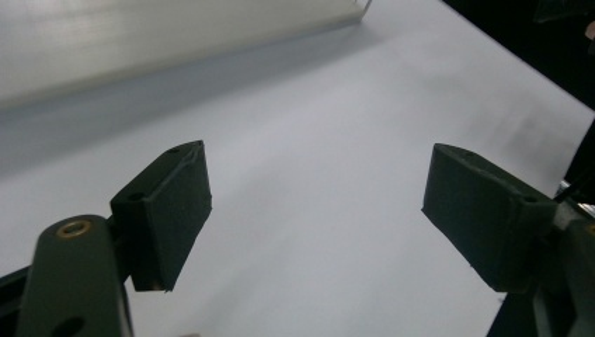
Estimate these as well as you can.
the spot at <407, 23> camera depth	43 cm
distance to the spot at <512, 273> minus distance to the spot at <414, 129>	-23 cm
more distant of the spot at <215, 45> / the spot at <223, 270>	the spot at <215, 45>
